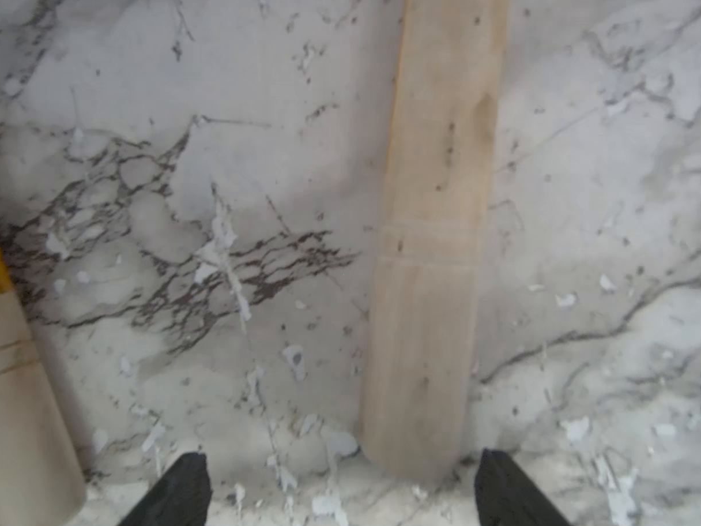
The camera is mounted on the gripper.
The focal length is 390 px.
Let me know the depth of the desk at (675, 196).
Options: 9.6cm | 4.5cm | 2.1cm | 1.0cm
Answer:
9.6cm
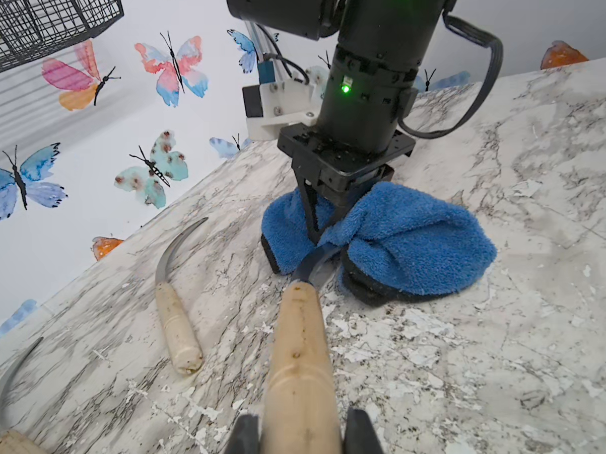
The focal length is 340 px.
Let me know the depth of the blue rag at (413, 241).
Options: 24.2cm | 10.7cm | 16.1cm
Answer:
24.2cm
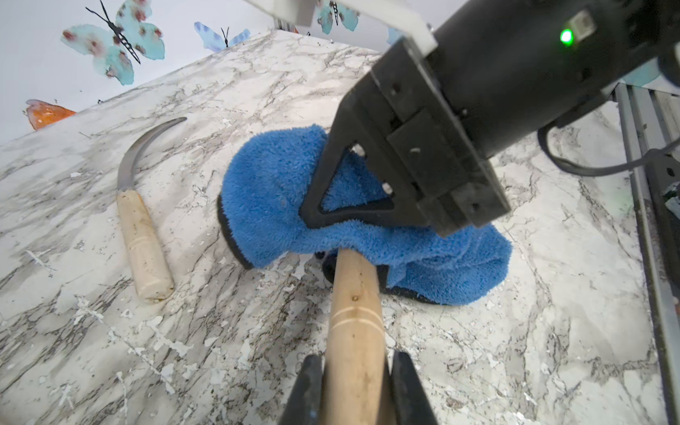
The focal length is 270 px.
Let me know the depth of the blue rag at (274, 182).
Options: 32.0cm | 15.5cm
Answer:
15.5cm
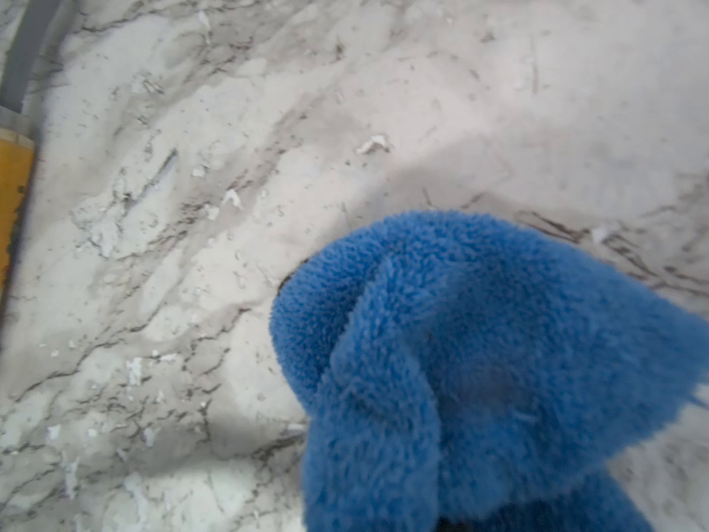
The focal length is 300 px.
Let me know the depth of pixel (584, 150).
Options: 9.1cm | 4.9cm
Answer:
9.1cm
